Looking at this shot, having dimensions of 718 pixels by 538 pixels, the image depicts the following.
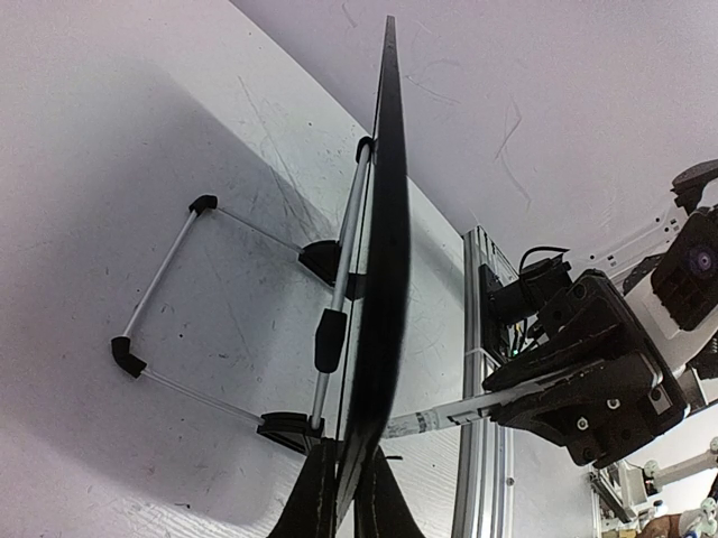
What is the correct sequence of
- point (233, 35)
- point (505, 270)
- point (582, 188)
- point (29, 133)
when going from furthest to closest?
point (505, 270), point (582, 188), point (233, 35), point (29, 133)

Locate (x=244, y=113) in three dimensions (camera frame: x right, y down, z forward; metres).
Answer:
(-0.115, -0.163, 0.387)

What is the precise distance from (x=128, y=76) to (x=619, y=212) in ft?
2.661

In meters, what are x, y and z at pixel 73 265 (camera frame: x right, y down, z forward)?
(-0.166, 0.002, 0.189)

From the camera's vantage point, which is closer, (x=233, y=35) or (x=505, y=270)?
(x=233, y=35)

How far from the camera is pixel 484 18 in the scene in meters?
0.486

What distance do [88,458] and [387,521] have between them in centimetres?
17.3

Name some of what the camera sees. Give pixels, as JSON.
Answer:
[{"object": "wire stand", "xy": [168, 281]}]

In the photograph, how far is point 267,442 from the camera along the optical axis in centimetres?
22.9

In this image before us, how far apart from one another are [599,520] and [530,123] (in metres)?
0.847

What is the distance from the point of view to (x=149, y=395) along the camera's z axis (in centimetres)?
19.0

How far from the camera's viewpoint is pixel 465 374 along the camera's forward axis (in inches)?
18.04

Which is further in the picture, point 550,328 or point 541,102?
point 541,102

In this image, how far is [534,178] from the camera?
62.7cm

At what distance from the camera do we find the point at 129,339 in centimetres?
19.4

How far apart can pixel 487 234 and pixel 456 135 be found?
0.213 metres

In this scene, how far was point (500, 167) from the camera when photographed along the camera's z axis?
24.82 inches

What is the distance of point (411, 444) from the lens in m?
0.324
